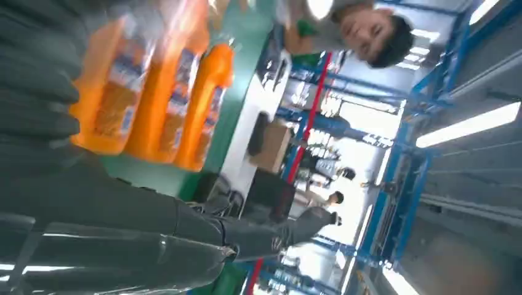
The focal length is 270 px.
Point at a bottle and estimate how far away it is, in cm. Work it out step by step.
Pixel: (214, 77)
Edge pixels: (188, 169), (224, 44)
Apparent size = √((224 − 188)² + (169 − 44)²) = 130 px
Physical size ≈ 26.6 cm
Distance = focal length × physical size / apparent size = 270 × 26.6 / 130 = 55.2 cm
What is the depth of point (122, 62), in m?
0.289
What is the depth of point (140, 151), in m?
0.386
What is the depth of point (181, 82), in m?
0.404
